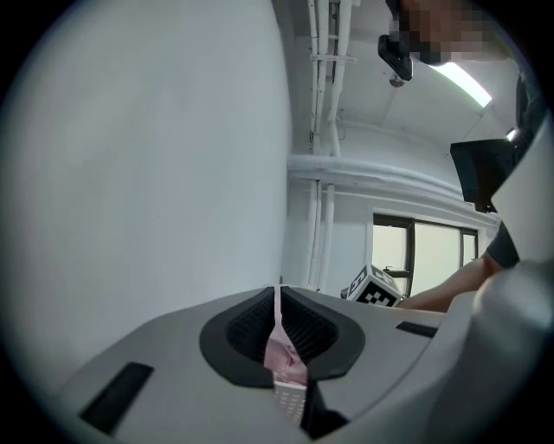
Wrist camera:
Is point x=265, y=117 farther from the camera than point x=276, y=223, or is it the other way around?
Point x=276, y=223 sits farther back.
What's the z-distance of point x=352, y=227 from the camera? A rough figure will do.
That's 152 centimeters.
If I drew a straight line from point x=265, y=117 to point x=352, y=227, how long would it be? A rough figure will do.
Estimated: 154 centimeters.
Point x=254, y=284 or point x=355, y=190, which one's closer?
Closer: point x=254, y=284
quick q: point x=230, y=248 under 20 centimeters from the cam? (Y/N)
N
